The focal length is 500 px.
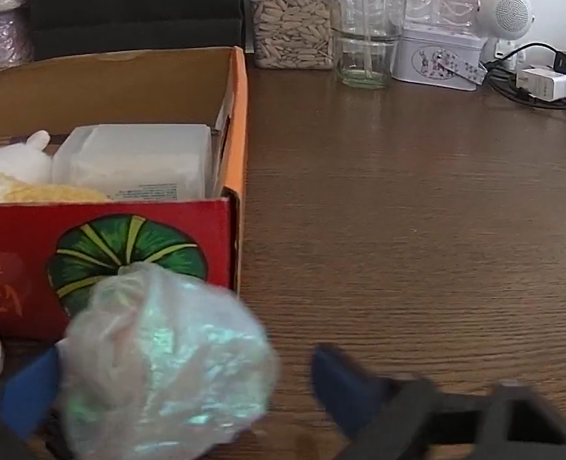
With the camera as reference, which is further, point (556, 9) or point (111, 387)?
point (556, 9)

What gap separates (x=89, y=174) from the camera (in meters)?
0.25

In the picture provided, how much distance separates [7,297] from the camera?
6.81 inches

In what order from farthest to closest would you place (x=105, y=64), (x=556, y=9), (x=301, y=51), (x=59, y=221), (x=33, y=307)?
(x=556, y=9)
(x=301, y=51)
(x=105, y=64)
(x=33, y=307)
(x=59, y=221)

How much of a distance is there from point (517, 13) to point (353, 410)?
63.2cm

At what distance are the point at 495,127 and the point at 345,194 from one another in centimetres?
22.2

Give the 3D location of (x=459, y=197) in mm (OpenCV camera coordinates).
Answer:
(119, -21, 318)

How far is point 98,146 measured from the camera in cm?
26.4

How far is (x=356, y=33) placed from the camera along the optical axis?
20.07 inches

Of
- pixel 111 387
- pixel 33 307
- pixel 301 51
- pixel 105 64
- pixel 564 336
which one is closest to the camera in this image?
pixel 111 387

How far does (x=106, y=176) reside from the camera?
248 millimetres

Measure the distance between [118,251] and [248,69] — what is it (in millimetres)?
446

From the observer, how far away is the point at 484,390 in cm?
18.6

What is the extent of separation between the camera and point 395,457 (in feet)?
0.22

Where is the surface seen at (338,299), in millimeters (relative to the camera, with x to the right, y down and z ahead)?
(26, 32, 229)

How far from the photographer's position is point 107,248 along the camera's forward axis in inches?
6.38

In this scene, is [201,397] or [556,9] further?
[556,9]

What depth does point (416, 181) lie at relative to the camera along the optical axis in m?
0.33

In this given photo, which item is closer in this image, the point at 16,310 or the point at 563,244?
the point at 16,310

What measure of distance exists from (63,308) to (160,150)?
114 mm

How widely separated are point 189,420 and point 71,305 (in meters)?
0.09

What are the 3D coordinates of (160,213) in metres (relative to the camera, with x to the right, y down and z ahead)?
(-0.039, -0.005, 0.156)

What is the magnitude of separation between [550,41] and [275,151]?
1.804 ft
